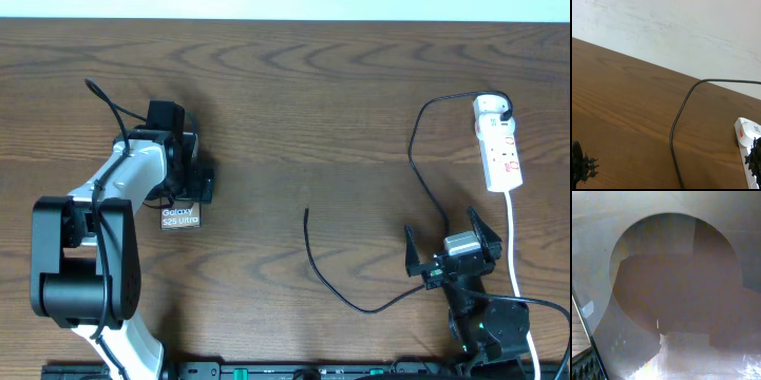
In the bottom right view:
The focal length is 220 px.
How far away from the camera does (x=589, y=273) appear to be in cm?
9.2

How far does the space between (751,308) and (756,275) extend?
0.014 m

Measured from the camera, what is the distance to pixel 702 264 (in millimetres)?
80

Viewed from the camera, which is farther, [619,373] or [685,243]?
[619,373]

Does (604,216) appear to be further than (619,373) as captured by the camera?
No

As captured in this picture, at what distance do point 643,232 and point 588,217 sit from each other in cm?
2.0

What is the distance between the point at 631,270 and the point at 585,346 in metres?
0.045

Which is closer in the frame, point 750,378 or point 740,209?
point 740,209

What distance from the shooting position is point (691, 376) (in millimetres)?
100

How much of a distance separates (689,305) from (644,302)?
0.059ft

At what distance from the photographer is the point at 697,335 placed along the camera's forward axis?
91 millimetres

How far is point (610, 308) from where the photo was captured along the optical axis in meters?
0.095

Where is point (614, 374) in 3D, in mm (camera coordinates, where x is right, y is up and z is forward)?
(-23, -41, 108)

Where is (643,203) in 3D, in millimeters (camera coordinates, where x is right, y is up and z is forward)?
(-8, 28, 77)

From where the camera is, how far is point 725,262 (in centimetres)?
7.9

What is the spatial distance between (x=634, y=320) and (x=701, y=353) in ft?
0.104

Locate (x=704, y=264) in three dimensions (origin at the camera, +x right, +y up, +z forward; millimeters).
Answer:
(14, 8, 80)

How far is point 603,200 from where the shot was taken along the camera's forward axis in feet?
0.262

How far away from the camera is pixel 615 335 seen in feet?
0.327

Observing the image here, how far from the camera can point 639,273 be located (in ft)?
0.286

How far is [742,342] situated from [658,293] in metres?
0.040
